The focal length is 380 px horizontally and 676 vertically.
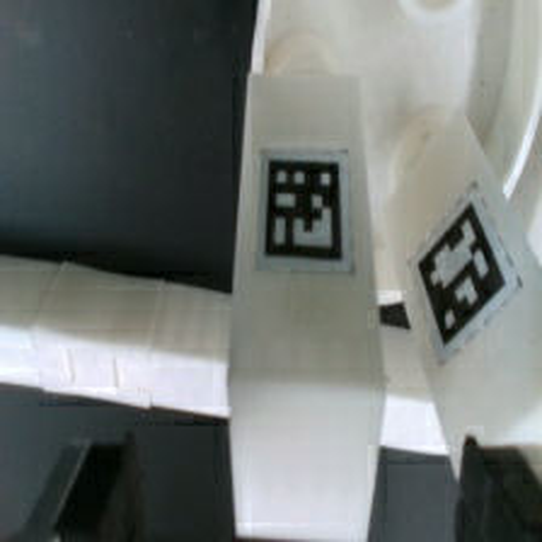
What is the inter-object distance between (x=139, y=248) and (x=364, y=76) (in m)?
0.114

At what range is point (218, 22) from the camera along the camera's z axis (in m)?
0.154

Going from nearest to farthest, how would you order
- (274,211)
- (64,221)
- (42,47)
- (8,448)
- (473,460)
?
(473,460) → (274,211) → (42,47) → (64,221) → (8,448)

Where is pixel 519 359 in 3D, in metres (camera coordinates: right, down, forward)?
(0.068, 0.014, 0.106)

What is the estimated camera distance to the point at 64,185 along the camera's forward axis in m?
0.177

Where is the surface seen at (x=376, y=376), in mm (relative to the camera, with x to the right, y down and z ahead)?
(23, 14, 87)

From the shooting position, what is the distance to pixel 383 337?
195 mm

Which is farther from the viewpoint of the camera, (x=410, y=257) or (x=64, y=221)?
(x=64, y=221)

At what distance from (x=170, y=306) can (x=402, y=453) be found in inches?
5.85

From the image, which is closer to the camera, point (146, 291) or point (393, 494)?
point (146, 291)

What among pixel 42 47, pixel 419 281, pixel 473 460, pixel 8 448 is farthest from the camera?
pixel 8 448

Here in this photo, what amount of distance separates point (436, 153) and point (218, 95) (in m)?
0.088

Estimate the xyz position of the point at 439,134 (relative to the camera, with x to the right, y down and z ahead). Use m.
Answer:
(0.062, -0.028, 0.146)

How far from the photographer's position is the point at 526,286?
112mm

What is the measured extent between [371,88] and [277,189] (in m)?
0.070

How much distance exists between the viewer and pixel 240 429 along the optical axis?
90 mm

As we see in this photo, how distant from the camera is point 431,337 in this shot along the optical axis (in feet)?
0.400

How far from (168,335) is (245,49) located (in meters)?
0.080

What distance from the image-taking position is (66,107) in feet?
0.542

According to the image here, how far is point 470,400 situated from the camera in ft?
0.361

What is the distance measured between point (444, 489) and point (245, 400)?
208 millimetres

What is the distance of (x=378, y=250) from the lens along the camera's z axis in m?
0.174

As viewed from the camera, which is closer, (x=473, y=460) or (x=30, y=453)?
(x=473, y=460)
